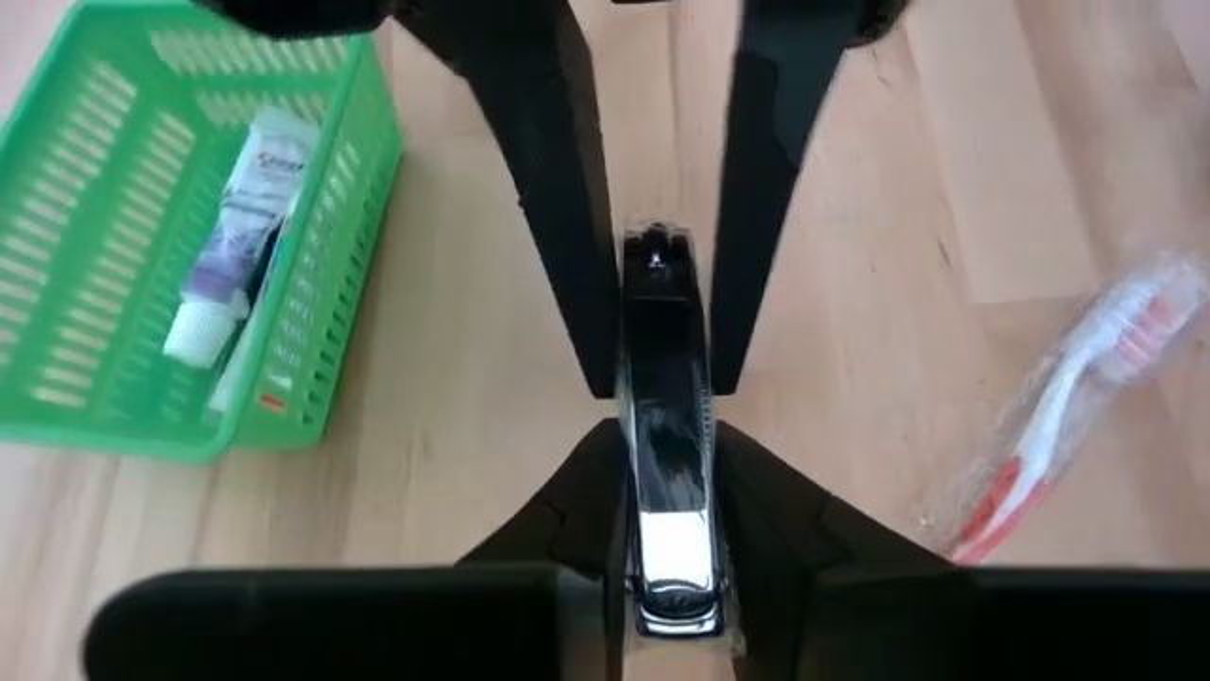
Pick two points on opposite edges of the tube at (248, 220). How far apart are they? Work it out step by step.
True size: about 9.8 cm
Edges: (187, 364), (294, 116)
Size in the image = sqrt((294 - 187)^2 + (364 - 116)^2) = 270 px
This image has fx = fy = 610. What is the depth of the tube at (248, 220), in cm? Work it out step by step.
Depth = focal length * true size / size in the image = 610 * 9.8 / 270 = 22.1 cm
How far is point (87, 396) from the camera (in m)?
0.209
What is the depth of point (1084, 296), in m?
0.194
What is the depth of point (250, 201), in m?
0.212
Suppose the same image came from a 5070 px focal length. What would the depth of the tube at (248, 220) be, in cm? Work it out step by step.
Depth = focal length * true size / size in the image = 5070 * 9.8 / 270 = 184.0 cm
